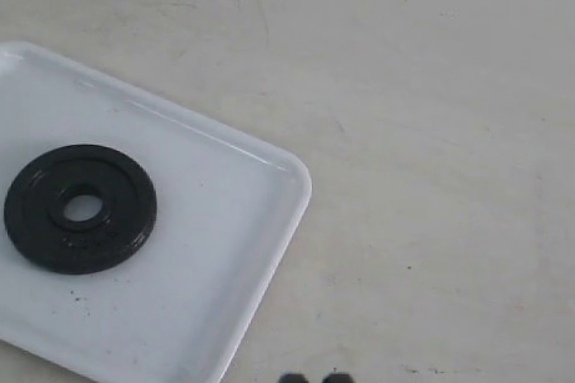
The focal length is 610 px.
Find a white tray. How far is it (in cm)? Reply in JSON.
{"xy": [152, 327], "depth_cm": 37.7}
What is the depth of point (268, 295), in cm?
39.7
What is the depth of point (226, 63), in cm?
47.7
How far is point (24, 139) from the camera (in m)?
0.422
